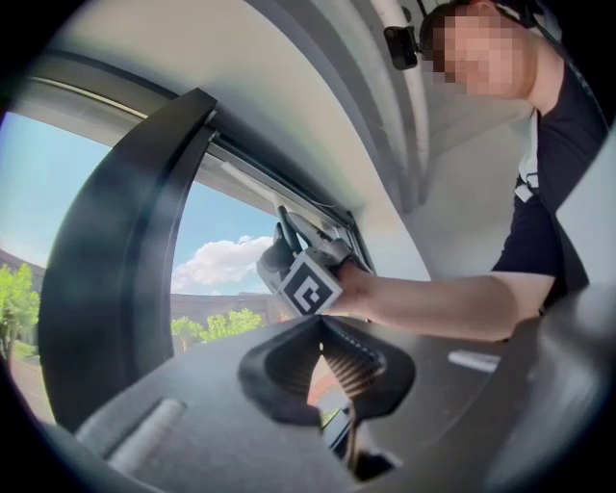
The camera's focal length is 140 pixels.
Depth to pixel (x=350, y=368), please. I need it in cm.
7.2

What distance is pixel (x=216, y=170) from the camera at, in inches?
14.0

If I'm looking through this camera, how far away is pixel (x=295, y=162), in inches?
19.7

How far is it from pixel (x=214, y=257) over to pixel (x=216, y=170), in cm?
25.4

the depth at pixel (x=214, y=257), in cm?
33.1

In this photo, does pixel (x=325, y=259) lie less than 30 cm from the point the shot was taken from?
yes

